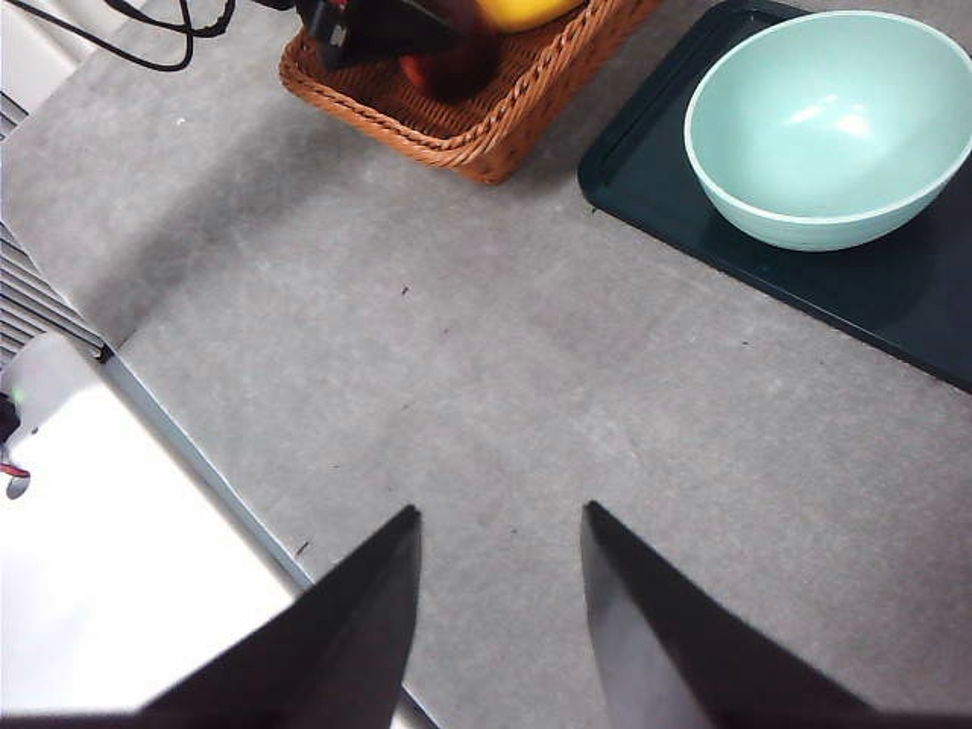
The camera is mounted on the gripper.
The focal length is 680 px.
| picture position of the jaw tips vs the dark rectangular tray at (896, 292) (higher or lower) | Lower |
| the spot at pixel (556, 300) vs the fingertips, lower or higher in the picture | Higher |
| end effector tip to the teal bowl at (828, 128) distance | 13 in |
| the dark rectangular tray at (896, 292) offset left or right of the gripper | Right: 7 in |
